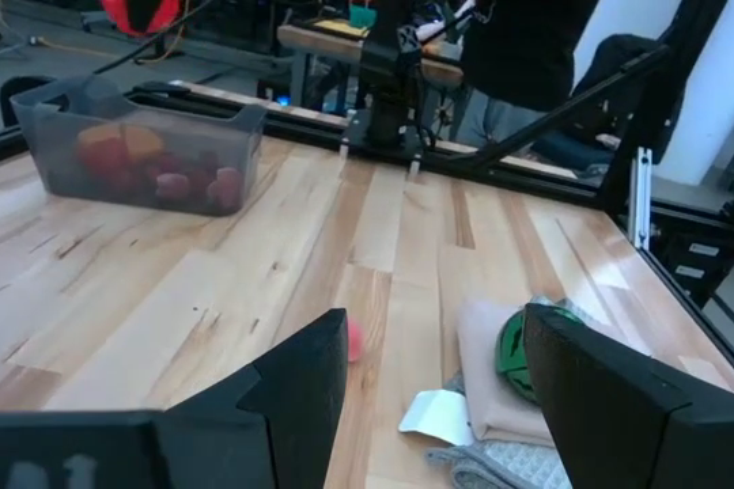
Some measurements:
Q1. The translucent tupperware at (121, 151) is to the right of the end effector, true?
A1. nope

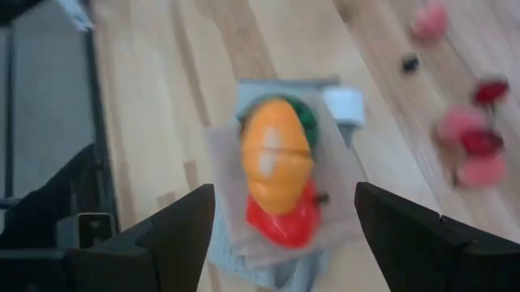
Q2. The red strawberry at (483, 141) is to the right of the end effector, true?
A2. yep

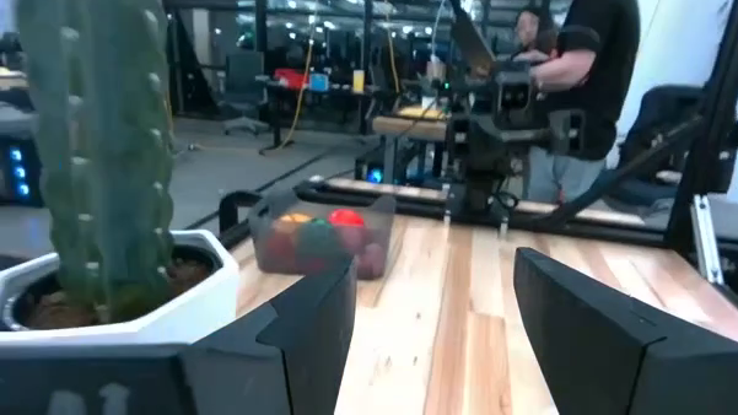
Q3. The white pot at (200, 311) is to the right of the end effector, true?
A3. nope

